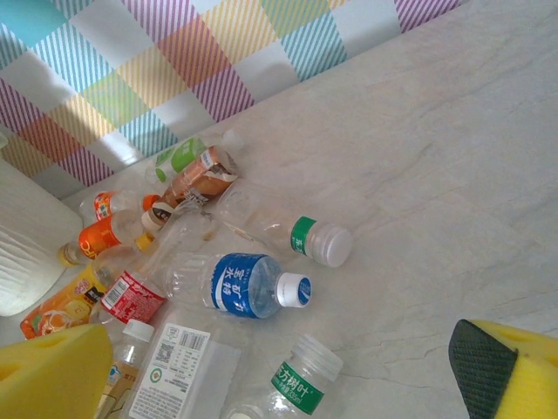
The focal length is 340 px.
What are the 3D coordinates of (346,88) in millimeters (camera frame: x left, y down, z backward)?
(-108, -183, -513)

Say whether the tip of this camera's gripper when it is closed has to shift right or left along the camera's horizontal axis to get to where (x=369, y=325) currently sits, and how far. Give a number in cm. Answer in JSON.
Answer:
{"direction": "right", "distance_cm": 8.2}

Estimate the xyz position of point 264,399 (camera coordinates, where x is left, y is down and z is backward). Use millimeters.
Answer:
(8, 148, -267)

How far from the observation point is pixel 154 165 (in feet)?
1.769

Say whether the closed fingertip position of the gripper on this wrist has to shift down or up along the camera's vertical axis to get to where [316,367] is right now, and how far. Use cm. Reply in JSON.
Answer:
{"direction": "down", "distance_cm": 8.5}

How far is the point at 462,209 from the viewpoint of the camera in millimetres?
321

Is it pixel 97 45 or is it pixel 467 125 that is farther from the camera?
pixel 97 45

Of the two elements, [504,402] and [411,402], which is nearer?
[504,402]

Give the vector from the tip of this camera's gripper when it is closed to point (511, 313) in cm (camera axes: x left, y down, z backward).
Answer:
(-17.7, 4.3, -16.3)

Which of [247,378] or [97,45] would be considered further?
[97,45]

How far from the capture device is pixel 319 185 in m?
0.426

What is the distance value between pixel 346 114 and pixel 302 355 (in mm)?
334

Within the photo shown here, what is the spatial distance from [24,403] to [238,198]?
423 millimetres

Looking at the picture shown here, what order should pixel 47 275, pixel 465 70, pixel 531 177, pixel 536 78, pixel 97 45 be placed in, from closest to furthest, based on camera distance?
pixel 531 177
pixel 536 78
pixel 465 70
pixel 97 45
pixel 47 275

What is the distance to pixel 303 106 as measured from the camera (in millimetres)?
538

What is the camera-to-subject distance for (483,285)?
0.906 feet

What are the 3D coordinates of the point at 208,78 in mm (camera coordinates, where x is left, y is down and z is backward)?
(113, -226, -583)

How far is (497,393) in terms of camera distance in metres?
0.074

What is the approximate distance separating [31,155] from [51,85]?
0.625 ft

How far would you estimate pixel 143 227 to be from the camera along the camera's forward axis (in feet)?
1.719

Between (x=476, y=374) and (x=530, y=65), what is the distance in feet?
1.402

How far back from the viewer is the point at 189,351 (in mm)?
314

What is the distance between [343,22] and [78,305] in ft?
1.818

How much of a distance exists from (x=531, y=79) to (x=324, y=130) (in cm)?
23.8

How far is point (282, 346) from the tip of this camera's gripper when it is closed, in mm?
255

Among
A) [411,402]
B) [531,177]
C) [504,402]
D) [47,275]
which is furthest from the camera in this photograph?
[47,275]

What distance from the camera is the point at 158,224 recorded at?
514 millimetres
